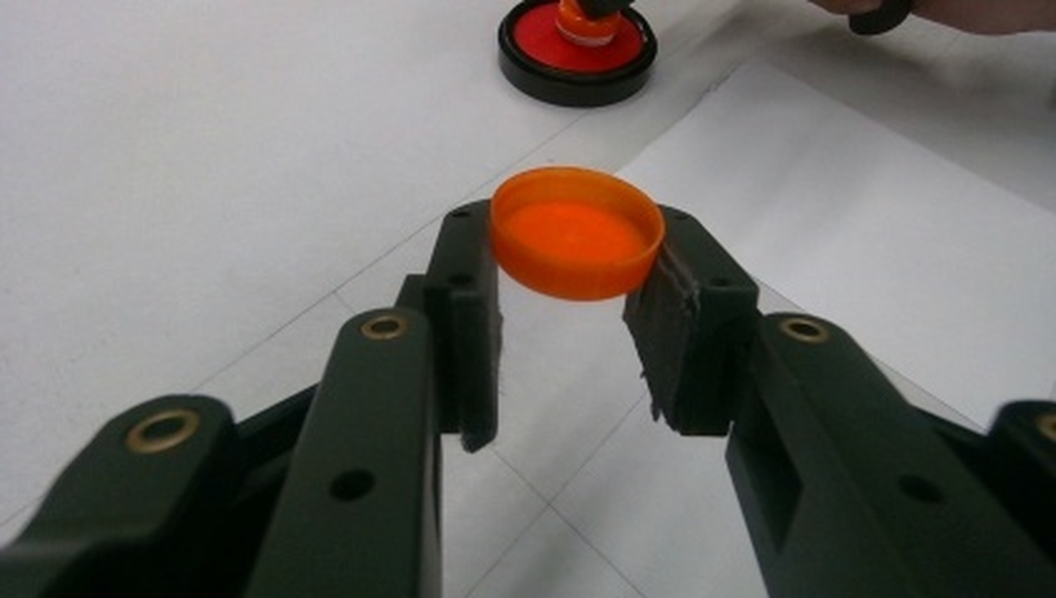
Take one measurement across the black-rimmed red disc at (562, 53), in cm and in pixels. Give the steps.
Physical size ≈ 6.2 cm
Opposite edges: (502, 47), (651, 62)
Size in pixels = √((651 − 502)² + (62 − 47)²) = 150 px
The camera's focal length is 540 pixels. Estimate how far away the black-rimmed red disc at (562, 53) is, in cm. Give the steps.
Distance from the camera = focal length × physical size / size in pixels = 540 × 6.2 / 150 = 22.3 cm
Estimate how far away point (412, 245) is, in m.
0.180
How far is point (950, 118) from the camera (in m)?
0.231
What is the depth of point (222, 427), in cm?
6.2
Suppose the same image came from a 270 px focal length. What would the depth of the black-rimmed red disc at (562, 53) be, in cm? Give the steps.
Distance from the camera = focal length × physical size / size in pixels = 270 × 6.2 / 150 = 11.2 cm
